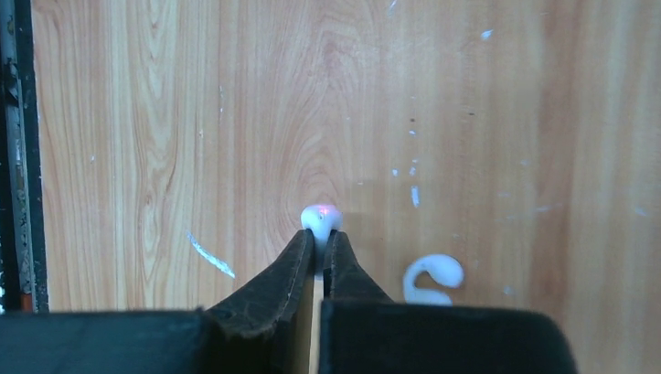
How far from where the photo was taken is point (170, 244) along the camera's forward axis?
8.07 inches

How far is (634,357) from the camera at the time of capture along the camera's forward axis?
15.0cm

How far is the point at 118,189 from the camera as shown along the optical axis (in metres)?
0.21

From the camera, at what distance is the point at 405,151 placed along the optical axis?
16.8cm

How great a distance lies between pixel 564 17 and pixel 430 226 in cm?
9.5

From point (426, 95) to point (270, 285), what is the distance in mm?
109

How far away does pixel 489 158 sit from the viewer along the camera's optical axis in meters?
0.16

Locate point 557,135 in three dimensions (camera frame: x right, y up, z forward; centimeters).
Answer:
(8.8, 2.0, 15.2)

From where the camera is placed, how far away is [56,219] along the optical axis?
0.23 meters

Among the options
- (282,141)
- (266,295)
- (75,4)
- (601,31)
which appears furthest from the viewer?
(75,4)

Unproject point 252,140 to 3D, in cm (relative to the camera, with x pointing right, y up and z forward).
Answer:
(-3.7, 2.2, 18.7)

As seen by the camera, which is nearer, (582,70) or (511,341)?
(511,341)

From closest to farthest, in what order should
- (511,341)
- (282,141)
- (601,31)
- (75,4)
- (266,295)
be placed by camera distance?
(511,341), (266,295), (601,31), (282,141), (75,4)

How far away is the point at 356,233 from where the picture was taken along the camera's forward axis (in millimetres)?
177

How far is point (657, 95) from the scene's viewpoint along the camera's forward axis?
142 mm

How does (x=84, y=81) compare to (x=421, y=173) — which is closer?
(x=421, y=173)

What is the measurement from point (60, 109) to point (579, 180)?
25.8cm

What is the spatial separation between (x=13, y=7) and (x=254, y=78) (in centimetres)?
16.4

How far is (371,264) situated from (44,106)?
20.2 centimetres

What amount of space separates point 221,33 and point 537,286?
7.07 inches

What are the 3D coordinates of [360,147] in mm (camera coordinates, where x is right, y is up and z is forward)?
(13, 17, 173)

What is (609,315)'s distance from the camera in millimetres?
152

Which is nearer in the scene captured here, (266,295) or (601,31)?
(266,295)
